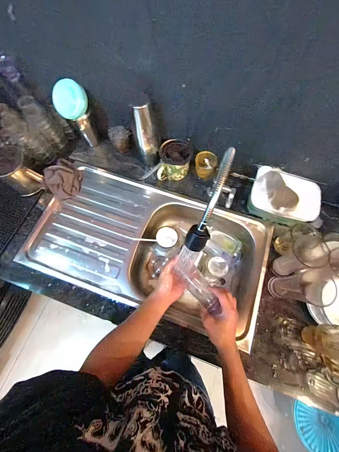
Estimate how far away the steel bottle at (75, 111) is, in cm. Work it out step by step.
Endpoints: (51, 93), (98, 141)
Physical size ~ 22.9 cm
Size in pixels = sqrt((98 - 51)**2 + (141 - 93)**2) = 67 px
Focal length ~ 200 px
Depth = focal length * physical size / size in pixels = 200 * 22.9 / 67 = 68.4 cm
